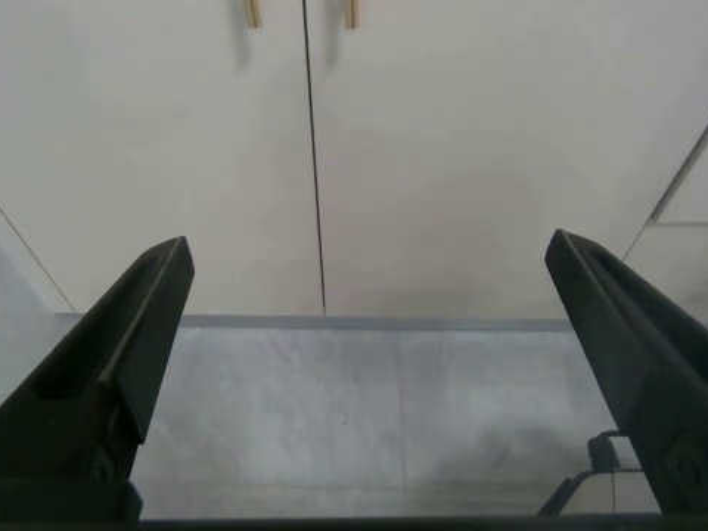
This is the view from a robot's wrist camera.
Input: Report the point-to-point distance between point (390, 297) and point (505, 407). I need it in cm. Roughly is fine.
Output: About 25 centimeters, straight-line.
Input: closer to camera: point (227, 275) or point (704, 70)?
Output: Point (704, 70) is the nearer one.
Input: Please tell me the depth of point (505, 407) as seen from the camera. I need it in cm. Roughly is fine.
Output: The depth is 74 centimeters.
Input: Of point (356, 316) and point (590, 496), which is a longer way from the camera?
Output: Point (356, 316) is further away.
Input: Looking at this photo, what's the depth of point (438, 121)? I need it in cm. Roughly is fine.
Output: Close to 49 centimeters.
Input: Give me the direct distance from point (227, 275) to point (356, 316). I need it in cm. Roughly is fine.
Output: Roughly 20 centimeters in a straight line.
